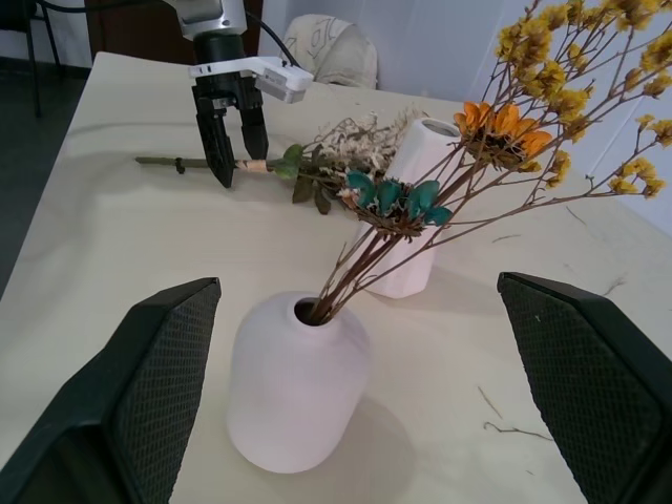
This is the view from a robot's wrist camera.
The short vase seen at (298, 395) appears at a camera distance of 0.197 meters.
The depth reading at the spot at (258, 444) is 0.223 meters.
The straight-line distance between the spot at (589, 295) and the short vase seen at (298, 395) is 0.149 meters.
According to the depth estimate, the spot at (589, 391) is 0.069 meters from the camera.
